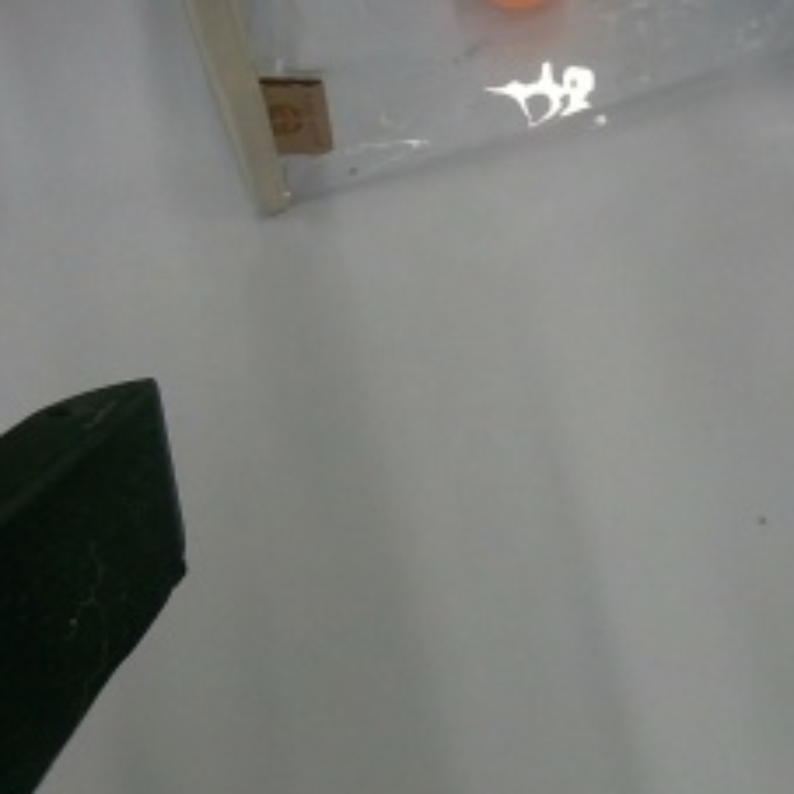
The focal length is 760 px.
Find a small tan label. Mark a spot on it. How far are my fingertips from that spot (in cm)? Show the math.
Where the fingertips would meet: at (559, 463), depth ≈ 11.2 cm
Small tan label: at (292, 96), depth ≈ 21.4 cm
Forward = object depth - fingertip depth = 21.4 - 11.2 = 10.2 cm
Right of the fingertips ≈ -6.7 cm
Down from the fingertips ≈ -9.8 cm
Distance = sqrt(forward^2 + right^2 + down^2) = sqrt(10.2^2 + (-6.7)^2 + (-9.8)^2) = 15.7 cm
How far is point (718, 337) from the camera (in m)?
0.25
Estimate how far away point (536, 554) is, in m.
0.24
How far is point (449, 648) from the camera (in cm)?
23.8
